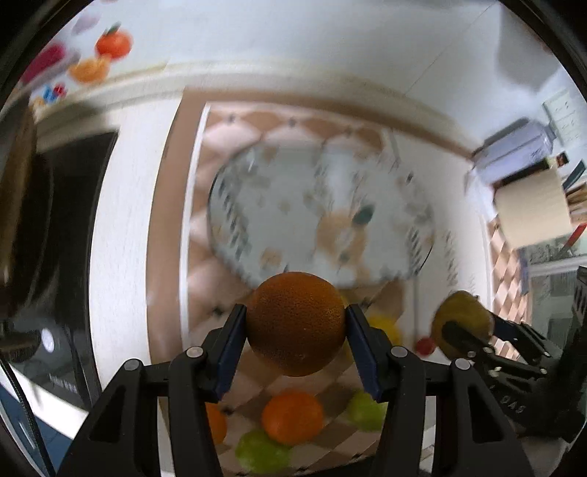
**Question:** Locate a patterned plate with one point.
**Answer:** (316, 212)

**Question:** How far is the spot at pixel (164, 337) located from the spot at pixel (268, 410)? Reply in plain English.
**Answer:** Approximately 13.3 centimeters.

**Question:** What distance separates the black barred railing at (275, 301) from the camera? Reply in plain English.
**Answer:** There isn't a black barred railing in this view.

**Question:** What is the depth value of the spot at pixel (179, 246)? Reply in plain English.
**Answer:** About 22.2 centimeters from the camera.

